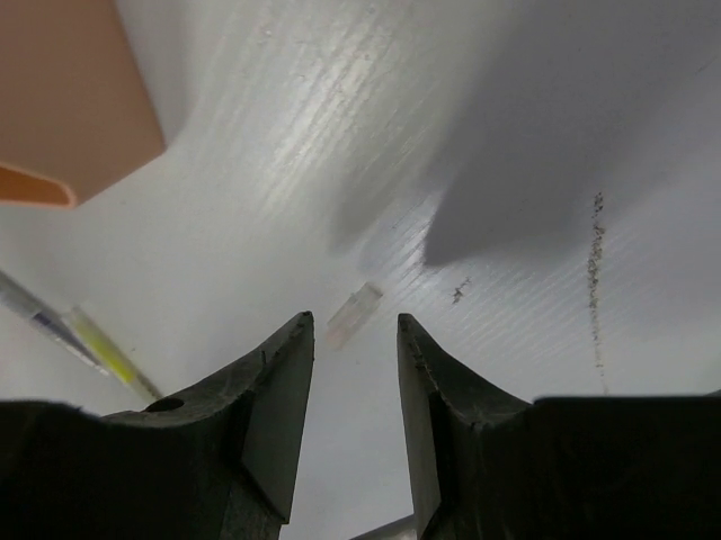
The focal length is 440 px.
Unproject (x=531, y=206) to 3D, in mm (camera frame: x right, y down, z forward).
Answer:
(48, -18, 133)

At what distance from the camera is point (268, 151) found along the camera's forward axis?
0.485 ft

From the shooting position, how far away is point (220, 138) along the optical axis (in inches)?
5.93

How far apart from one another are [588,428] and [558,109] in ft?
0.339

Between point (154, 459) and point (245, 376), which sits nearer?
point (154, 459)

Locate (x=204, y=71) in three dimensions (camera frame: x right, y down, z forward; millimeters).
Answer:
(-52, -61, 137)

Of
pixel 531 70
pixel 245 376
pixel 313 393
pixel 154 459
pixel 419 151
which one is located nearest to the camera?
pixel 154 459

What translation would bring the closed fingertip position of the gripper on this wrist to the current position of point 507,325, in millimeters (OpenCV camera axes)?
(56, 3, 13)

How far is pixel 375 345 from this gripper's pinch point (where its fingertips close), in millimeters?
43

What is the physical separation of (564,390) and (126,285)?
0.672 ft

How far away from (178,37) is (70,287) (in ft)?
0.531

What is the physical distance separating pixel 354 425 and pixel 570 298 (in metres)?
0.133

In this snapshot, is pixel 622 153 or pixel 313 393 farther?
pixel 313 393

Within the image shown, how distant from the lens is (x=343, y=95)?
129 mm

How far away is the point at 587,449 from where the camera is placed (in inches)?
1.24

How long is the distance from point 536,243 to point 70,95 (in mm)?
143

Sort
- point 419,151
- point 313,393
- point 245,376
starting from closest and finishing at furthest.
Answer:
1. point 245,376
2. point 419,151
3. point 313,393

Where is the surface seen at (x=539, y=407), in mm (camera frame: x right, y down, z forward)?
(13, 11, 34)

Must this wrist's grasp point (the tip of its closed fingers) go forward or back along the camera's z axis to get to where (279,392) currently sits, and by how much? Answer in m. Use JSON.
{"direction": "back", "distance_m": 0.051}

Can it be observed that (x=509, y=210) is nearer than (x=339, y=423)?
Yes

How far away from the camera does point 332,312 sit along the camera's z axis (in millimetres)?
185

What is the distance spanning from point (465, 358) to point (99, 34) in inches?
6.51

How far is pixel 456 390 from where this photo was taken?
0.082 m

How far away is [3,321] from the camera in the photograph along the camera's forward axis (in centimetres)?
27.7

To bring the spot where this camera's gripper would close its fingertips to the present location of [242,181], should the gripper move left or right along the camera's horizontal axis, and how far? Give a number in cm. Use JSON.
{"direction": "left", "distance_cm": 4.0}

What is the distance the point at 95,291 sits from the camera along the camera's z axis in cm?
22.8

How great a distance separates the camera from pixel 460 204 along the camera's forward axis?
13.9 cm
